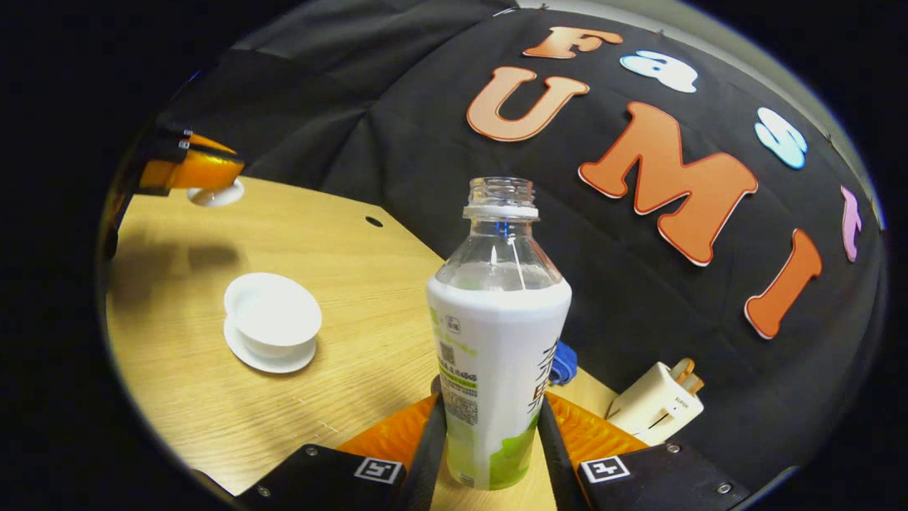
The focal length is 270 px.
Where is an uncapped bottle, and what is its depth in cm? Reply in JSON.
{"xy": [495, 339], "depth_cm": 7.6}
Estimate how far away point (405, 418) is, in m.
0.10
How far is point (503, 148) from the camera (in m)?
0.56
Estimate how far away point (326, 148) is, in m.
0.64
